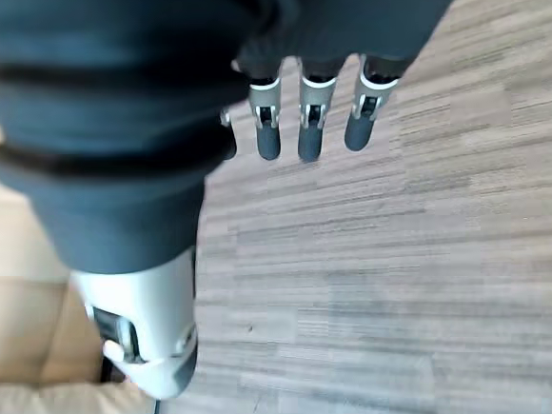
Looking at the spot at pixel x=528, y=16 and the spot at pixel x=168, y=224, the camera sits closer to the spot at pixel x=168, y=224.
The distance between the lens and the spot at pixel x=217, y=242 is 849 mm.
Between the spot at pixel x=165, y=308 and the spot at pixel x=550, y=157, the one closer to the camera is the spot at pixel x=165, y=308.
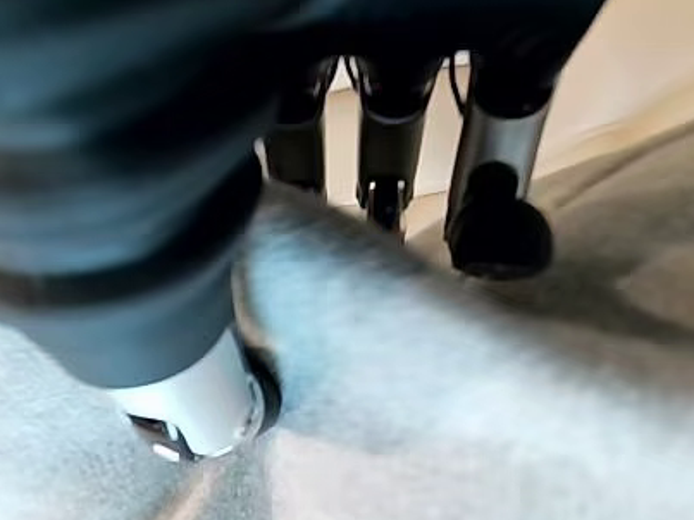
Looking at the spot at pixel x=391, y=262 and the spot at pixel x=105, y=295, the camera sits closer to the spot at pixel x=105, y=295.
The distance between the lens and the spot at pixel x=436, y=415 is 108 mm.
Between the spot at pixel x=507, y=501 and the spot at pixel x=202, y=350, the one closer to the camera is the spot at pixel x=202, y=350.
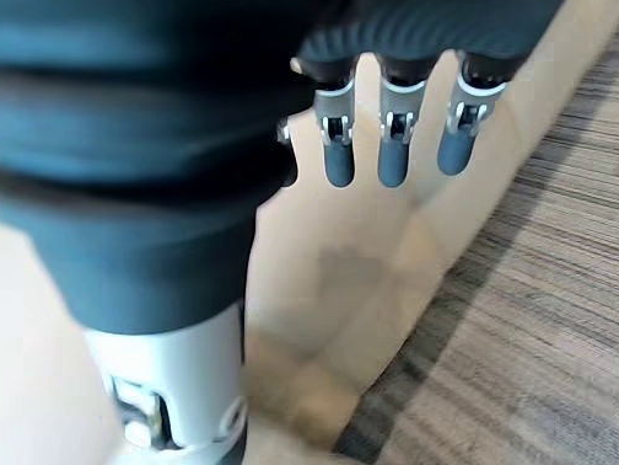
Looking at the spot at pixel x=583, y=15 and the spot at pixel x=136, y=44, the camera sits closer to the spot at pixel x=136, y=44.
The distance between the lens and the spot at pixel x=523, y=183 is 579 mm.
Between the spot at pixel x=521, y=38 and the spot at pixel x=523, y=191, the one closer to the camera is the spot at pixel x=521, y=38.
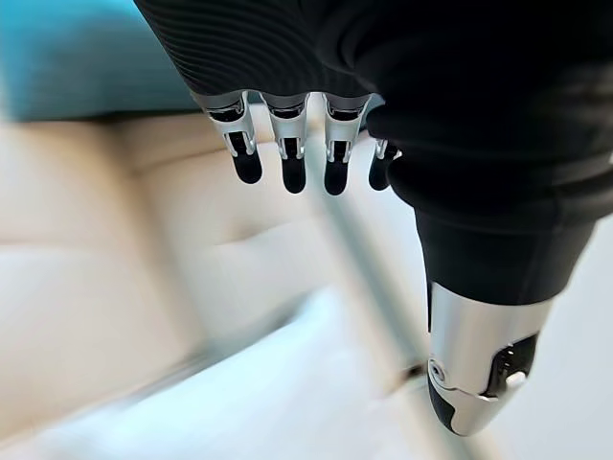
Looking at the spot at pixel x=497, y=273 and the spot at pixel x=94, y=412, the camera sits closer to the spot at pixel x=497, y=273.
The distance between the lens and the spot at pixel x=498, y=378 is 74 mm.
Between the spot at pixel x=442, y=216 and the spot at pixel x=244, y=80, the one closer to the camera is the spot at pixel x=442, y=216.
